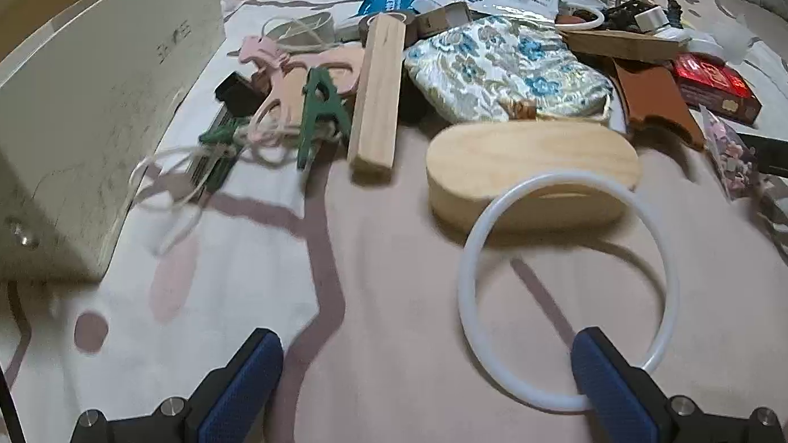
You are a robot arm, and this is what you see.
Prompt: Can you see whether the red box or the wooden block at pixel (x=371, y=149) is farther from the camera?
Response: The red box.

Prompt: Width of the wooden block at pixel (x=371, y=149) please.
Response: Approx. 1.9 centimeters.

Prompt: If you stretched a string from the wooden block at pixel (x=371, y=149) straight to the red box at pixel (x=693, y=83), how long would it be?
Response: Approx. 23.2 centimeters.

